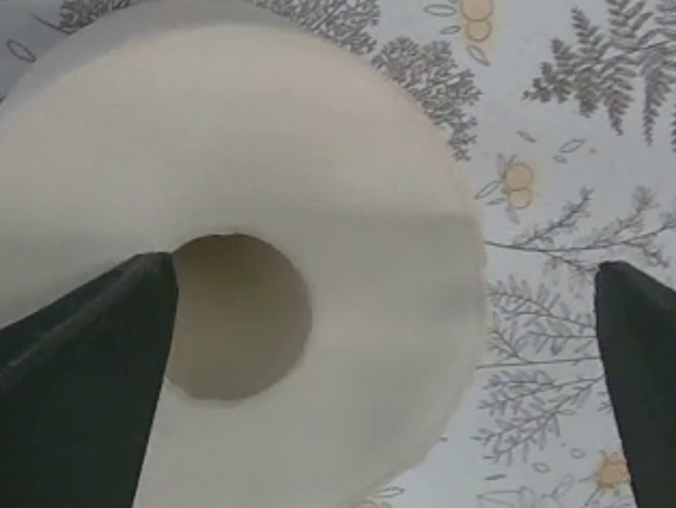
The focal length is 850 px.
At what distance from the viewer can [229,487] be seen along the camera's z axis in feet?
0.587

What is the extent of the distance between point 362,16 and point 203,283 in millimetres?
113

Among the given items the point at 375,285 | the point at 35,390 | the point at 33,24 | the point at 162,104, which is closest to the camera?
the point at 35,390

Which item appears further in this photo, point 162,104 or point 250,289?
point 250,289

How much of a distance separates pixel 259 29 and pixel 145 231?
4.2cm

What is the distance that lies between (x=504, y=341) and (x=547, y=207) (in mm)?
51

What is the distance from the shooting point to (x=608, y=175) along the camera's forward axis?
29.0 cm

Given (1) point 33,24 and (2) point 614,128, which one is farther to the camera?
(2) point 614,128

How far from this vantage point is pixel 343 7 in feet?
0.817

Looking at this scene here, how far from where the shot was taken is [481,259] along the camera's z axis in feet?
0.573

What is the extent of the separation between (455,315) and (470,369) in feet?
0.046

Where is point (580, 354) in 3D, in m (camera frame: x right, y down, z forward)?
(0.090, 0.037, 0.313)

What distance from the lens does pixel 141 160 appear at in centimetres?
15.1

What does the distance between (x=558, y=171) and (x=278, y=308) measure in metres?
0.146

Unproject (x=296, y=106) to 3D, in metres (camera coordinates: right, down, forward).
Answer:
(-0.008, -0.027, 0.154)

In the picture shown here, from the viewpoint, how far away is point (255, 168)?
0.157 meters

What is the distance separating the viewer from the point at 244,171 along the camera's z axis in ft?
0.513

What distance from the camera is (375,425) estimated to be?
182mm

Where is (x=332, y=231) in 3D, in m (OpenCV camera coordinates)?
(-0.001, -0.005, 0.164)

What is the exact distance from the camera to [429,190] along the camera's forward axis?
0.166 m

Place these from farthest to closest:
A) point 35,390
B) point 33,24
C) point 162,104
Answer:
point 33,24, point 162,104, point 35,390

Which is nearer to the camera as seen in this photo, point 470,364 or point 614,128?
point 470,364

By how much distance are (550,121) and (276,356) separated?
0.484 ft
